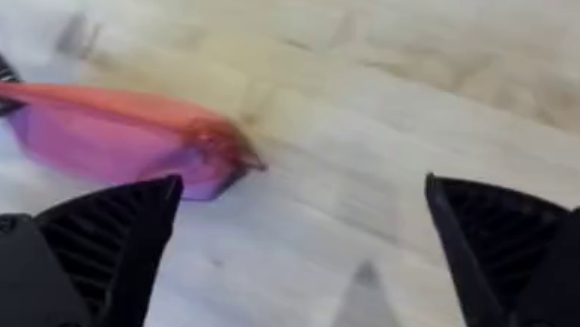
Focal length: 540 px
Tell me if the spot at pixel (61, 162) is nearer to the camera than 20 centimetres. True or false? false
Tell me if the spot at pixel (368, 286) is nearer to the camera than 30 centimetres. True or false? false
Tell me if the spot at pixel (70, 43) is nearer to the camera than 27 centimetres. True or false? false
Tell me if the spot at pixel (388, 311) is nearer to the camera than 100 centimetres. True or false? true
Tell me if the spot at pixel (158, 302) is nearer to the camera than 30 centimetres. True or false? false
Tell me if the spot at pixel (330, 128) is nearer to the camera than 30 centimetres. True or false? false
